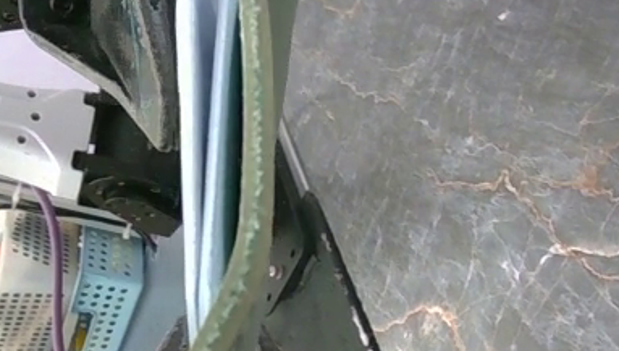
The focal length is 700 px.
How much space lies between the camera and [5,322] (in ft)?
2.695

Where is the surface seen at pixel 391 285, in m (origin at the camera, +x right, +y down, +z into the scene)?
(0.042, 0.058, 0.367)

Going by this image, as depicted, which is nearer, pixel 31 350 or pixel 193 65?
pixel 193 65

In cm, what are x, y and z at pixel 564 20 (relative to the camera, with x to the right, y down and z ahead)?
(10.2, -6.2, 30.5)

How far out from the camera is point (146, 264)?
2.856 ft

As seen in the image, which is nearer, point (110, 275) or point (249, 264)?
point (249, 264)

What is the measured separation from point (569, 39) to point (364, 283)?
0.164 meters

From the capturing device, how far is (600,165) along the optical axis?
0.266m

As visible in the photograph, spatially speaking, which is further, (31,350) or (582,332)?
(31,350)

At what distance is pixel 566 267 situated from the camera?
0.874 feet

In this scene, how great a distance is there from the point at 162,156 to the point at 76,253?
437mm

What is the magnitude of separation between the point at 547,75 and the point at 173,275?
531 mm

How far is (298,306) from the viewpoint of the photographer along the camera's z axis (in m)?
0.455

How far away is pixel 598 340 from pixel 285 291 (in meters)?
0.252

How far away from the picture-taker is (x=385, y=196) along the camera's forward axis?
1.304 ft

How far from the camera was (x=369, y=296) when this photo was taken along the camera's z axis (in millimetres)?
384

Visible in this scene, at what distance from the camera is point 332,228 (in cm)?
44.4

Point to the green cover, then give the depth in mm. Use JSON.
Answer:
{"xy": [257, 183], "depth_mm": 96}
